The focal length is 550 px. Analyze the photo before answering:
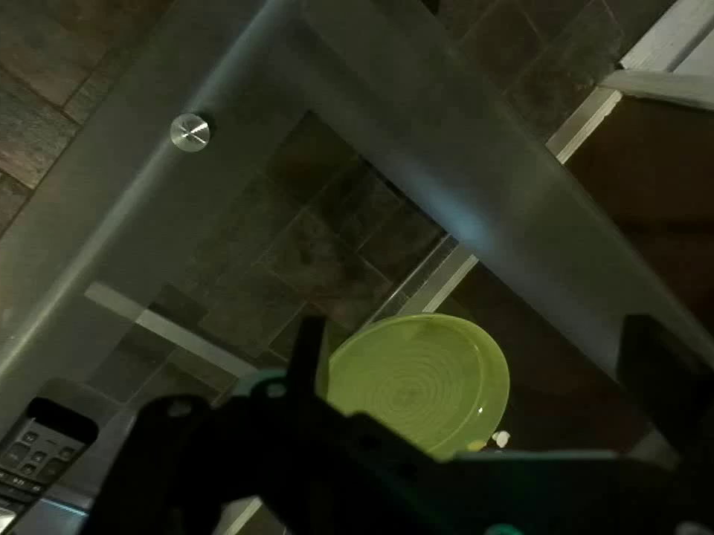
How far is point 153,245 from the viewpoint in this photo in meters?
0.384

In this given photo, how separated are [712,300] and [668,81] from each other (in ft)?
1.840

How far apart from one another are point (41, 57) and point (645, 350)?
1.175 m

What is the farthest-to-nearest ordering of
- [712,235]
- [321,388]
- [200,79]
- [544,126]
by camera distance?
[544,126] → [712,235] → [200,79] → [321,388]

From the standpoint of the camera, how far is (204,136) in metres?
0.362

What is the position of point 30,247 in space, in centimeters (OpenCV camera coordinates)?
(-21.4, -1.3, 36.5)

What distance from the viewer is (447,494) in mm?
76

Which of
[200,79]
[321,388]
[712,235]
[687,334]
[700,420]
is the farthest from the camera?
[712,235]

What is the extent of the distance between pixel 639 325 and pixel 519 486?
81mm

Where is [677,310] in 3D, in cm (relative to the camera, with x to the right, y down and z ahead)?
(31.3, 4.2, 52.4)

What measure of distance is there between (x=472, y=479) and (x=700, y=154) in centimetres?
107.4

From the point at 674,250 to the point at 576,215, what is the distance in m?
0.542

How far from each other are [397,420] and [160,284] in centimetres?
23.9

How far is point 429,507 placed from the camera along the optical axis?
0.242 feet

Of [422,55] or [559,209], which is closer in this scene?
[422,55]

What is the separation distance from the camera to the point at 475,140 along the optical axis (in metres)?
0.407

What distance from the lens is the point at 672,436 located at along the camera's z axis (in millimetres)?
131

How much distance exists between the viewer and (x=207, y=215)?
1.259 feet

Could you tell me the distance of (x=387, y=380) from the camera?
472 millimetres

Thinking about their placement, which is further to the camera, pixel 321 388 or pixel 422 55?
pixel 422 55

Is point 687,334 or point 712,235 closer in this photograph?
point 687,334

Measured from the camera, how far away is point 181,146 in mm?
361

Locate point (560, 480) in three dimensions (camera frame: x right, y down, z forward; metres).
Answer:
(0.034, 0.035, 0.090)
